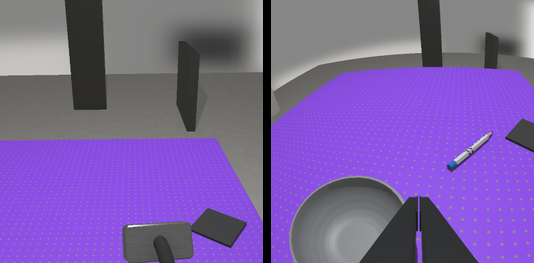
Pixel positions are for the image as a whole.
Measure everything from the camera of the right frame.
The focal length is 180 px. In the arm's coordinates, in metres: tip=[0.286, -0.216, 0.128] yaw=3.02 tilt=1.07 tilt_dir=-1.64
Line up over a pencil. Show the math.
Pencil: pixel (468, 152)
Where the gripper would land if lowered straight down: (426, 244)
Error right in the picture ≈ 0.067 m
Error up in the picture ≈ 0.133 m
Picture right, in the arm's axes = (cos(yaw), sin(yaw)) = (cos(3.02), sin(3.02)) = (-0.993, 0.121)
Picture up, in the arm's axes = (-sin(yaw), cos(yaw)) = (-0.121, -0.993)
Move = error right * picture right + error up * picture up = 0.067 * (-0.993, 0.121) + 0.133 * (-0.121, -0.993) = (-0.083, -0.124) m
Goal = tip + move = (0.286, -0.216) + (-0.083, -0.124) = (0.203, -0.340) m
Distance to move = sqrt((-0.083)^2 + (-0.124)^2) = 0.149 m
Lined up to begin with (within 0.02 m)? 0.149 >= 0.02, so no
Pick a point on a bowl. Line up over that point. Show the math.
Bowl: pixel (342, 219)
Where the gripper would land if lowered straight down: (426, 244)
Error right in the picture ≈ -0.101 m
Error up in the picture ≈ 0.025 m
Picture right, in the arm's axes = (cos(yaw), sin(yaw)) = (cos(3.02), sin(3.02)) = (-0.993, 0.121)
Picture up, in the arm's axes = (-sin(yaw), cos(yaw)) = (-0.121, -0.993)
Move = error right * picture right + error up * picture up = -0.101 * (-0.993, 0.121) + 0.025 * (-0.121, -0.993) = (0.097, -0.037) m
Goal = tip + move = (0.286, -0.216) + (0.097, -0.037) = (0.383, -0.253) m
Distance to move = sqrt(0.097^2 + (-0.037)^2) = 0.104 m
Lined up to begin with (within 0.02 m)? 0.104 >= 0.02, so no
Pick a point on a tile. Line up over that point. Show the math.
Tile: pixel (533, 137)
Where the gripper would land if lowered straight down: (426, 244)
Error right in the picture ≈ 0.198 m
Error up in the picture ≈ 0.160 m
Picture right, in the arm's axes = (cos(yaw), sin(yaw)) = (cos(3.02), sin(3.02)) = (-0.993, 0.121)
Picture up, in the arm's axes = (-sin(yaw), cos(yaw)) = (-0.121, -0.993)
Move = error right * picture right + error up * picture up = 0.198 * (-0.993, 0.121) + 0.160 * (-0.121, -0.993) = (-0.216, -0.135) m
Goal = tip + move = (0.286, -0.216) + (-0.216, -0.135) = (0.070, -0.351) m
Distance to move = sqrt((-0.216)^2 + (-0.135)^2) = 0.255 m
Lined up to begin with (within 0.02 m)? 0.255 >= 0.02, so no
